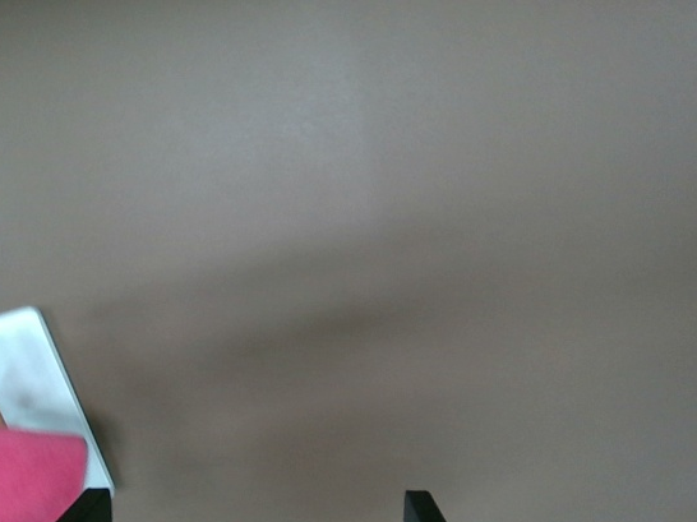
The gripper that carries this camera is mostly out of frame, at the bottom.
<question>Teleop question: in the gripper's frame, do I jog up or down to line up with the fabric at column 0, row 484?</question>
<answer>It's down in the gripper's frame.</answer>
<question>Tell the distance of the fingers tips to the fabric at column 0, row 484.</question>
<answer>It measures 401 mm.</answer>
